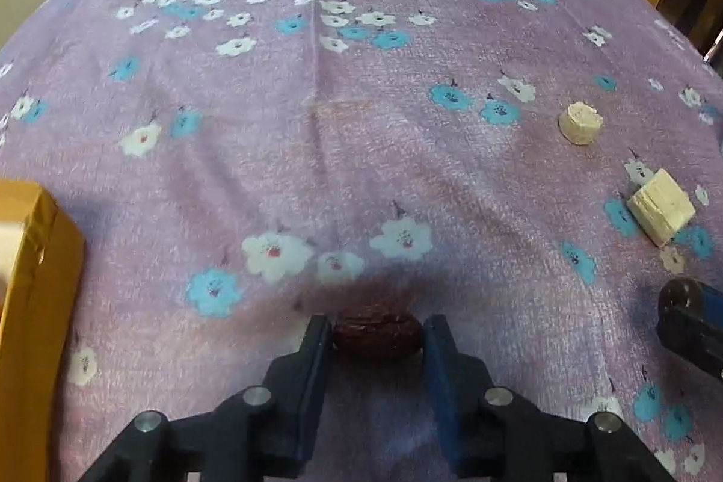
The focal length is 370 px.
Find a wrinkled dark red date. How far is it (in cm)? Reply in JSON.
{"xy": [379, 340], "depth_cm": 11.5}
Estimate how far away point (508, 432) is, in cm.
6.5
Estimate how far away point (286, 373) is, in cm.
8.8
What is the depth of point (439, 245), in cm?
14.7
